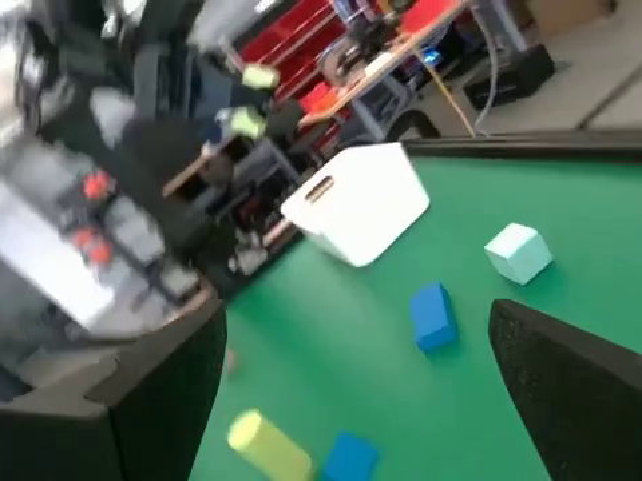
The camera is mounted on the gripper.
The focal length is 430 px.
**If a pointer landed on the yellow cylinder at [257, 440] when it was meant for the block at [516, 249], which direction would correct it, right or left?
1) left
2) right**
2)

**If you nudge a selection box from the block at [516, 249] to the yellow cylinder at [257, 440] on this image using arrow keys, do you press left or right?
1) left
2) right**
1)

